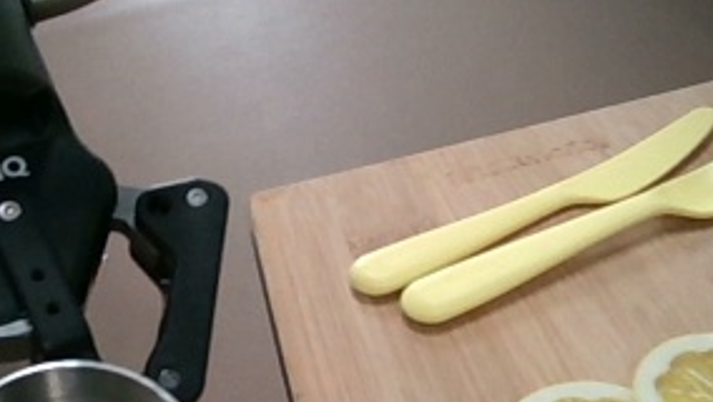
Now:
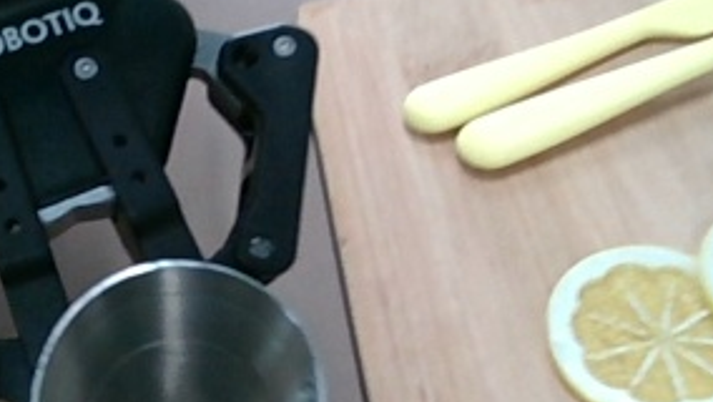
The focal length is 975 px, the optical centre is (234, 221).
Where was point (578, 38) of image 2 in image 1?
[505, 207]
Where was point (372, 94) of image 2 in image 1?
[321, 266]
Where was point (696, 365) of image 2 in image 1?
out of view
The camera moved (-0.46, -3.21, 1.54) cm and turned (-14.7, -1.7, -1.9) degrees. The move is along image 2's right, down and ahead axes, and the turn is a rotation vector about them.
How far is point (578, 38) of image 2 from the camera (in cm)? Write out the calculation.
In image 1: (505, 207)
Lens distortion: small
With the camera's turn undone = (505, 207) rotated by (14.7, 1.7, 1.9) degrees = (552, -41)
Disparity in y = -41 - 38 = -79 px
Pixels from centre = -41 - 221 = -262 px
Depth = (focal length · move down - pixels from centre · move ahead) / disparity = (975 · (-3.21) - (-262) · 1.54) / (-79) = (-3129.75 - (-403.48)) / (-79) = -2726.27 / (-79) = 34.5 cm
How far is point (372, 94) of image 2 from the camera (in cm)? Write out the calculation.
In image 1: (321, 266)
Lens distortion: small
With the camera's turn undone = (321, 266) rotated by (14.7, 1.7, 1.9) degrees = (355, 16)
Disparity in y = 16 - 94 = -78 px
Pixels from centre = 16 - 221 = -205 px
Depth = (focal length · move down - pixels from centre · move ahead) / disparity = (975 · (-3.21) - (-205) · 1.54) / (-78) = (-3129.75 - (-315.7)) / (-78) = -2814.05 / (-78) = 36.1 cm
